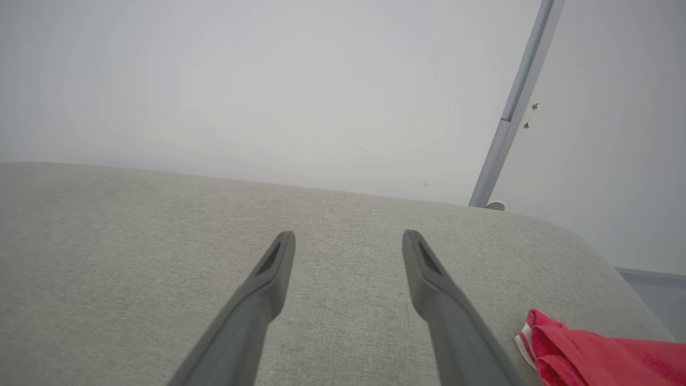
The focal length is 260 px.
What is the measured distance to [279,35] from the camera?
44.2 centimetres

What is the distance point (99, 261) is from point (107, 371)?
12.1cm

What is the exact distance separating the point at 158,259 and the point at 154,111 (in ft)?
1.346

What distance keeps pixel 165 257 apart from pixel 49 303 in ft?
0.301

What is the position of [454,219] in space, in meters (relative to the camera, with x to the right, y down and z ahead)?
(0.152, 0.037, 0.358)

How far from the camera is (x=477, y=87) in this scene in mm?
460

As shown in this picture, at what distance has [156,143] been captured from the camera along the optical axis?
0.564 metres

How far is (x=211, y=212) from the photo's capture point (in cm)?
32.8

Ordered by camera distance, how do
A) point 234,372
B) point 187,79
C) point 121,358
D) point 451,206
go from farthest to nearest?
point 187,79 > point 451,206 > point 121,358 > point 234,372

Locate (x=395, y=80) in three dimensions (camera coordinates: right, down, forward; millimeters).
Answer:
(95, -198, 466)

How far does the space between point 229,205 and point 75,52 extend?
475 millimetres

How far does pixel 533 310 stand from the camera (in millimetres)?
210

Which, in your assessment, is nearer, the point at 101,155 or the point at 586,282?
the point at 586,282

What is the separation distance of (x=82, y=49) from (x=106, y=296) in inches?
20.64

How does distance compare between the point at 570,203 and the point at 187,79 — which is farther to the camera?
the point at 570,203

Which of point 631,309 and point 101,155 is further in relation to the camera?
point 101,155

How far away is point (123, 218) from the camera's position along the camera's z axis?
30.8cm

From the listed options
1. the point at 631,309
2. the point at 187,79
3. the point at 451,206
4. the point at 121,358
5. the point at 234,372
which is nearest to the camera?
the point at 234,372

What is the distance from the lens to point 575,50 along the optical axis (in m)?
0.454

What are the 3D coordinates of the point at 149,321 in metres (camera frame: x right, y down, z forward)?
(-0.151, 0.101, 0.203)

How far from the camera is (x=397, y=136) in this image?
0.520m

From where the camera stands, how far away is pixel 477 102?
1.554 ft

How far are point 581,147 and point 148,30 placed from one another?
87.0 cm
